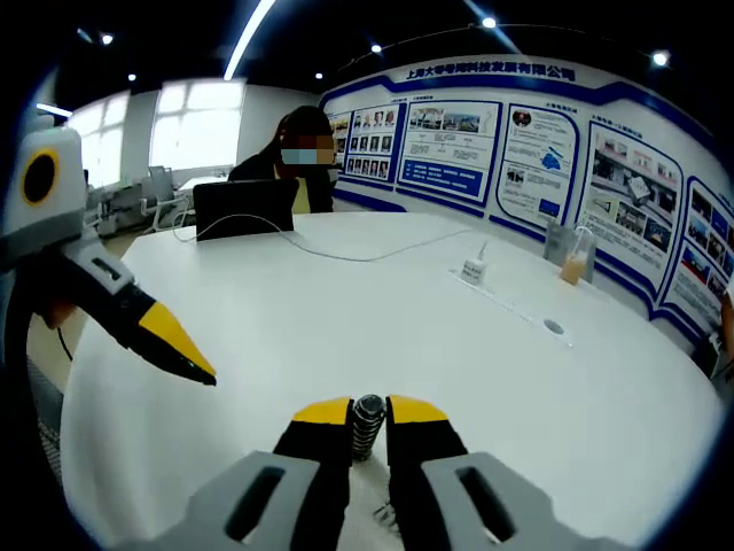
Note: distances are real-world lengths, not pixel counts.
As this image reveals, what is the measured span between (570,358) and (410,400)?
0.947ft

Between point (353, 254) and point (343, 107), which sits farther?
point (343, 107)

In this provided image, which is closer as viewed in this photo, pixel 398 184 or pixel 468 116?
pixel 468 116

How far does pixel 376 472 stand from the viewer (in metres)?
0.11

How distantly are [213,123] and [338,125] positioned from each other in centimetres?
233.5

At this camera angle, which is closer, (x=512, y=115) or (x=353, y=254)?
(x=353, y=254)

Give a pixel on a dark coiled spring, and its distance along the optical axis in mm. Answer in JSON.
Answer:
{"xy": [367, 424], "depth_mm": 99}

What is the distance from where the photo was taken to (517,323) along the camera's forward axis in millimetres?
299

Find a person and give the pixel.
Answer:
(293, 155)

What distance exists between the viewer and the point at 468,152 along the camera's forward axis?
6.369 ft

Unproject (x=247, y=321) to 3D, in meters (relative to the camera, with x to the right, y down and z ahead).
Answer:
(-0.127, 0.039, 0.223)

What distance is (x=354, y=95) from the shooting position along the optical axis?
116.21 inches

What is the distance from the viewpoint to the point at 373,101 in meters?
2.70

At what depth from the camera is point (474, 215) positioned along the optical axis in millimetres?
2099

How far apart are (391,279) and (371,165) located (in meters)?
3.13

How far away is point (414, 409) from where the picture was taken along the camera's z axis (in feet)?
0.29

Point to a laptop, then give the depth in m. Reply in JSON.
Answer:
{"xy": [243, 209], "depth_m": 0.443}

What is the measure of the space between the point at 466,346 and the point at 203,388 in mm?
254

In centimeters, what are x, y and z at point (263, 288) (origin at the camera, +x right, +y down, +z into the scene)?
(-13.7, 0.6, 28.5)

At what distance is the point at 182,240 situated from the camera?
1.300 feet
